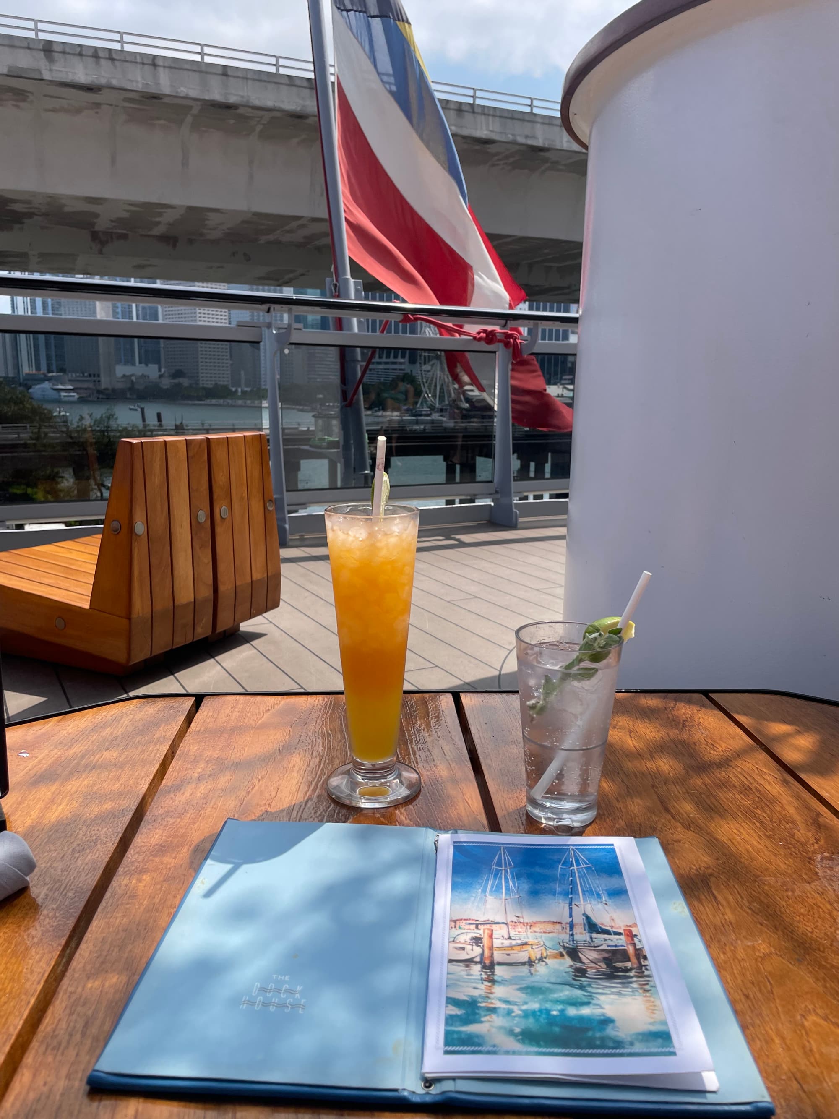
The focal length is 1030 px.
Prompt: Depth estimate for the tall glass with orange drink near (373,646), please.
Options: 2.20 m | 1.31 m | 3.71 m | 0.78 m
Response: 0.78 m

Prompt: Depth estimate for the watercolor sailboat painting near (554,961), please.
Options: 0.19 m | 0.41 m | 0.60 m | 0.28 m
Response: 0.60 m

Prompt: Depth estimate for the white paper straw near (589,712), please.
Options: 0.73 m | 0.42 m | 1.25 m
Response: 0.73 m

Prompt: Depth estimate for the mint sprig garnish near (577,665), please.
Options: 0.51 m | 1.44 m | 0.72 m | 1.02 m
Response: 0.72 m

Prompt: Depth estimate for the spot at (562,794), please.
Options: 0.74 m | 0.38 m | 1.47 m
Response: 0.74 m

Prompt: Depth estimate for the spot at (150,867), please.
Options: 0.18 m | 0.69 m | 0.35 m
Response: 0.69 m

